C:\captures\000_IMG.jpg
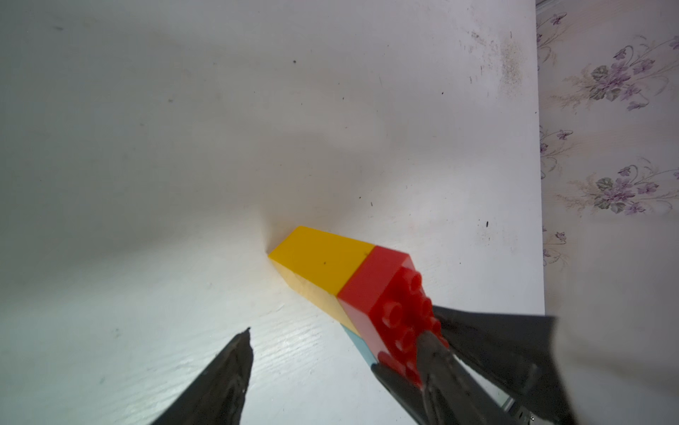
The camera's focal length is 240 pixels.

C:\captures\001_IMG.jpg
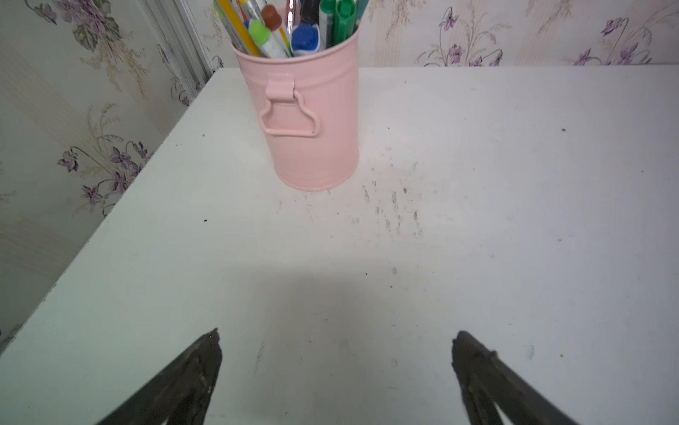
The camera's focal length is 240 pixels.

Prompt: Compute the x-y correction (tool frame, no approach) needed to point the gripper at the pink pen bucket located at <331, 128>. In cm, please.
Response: Left 0.3 centimetres, up 5.7 centimetres

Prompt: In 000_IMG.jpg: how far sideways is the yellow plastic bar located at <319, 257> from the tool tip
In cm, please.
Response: Left 0.9 centimetres

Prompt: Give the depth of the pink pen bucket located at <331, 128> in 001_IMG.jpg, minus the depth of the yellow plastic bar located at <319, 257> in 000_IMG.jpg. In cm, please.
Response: 4.7 centimetres

